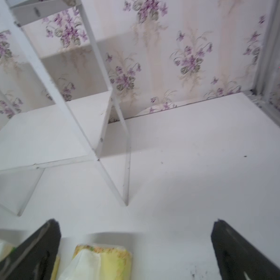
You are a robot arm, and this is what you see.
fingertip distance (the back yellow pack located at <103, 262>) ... 20 centimetres
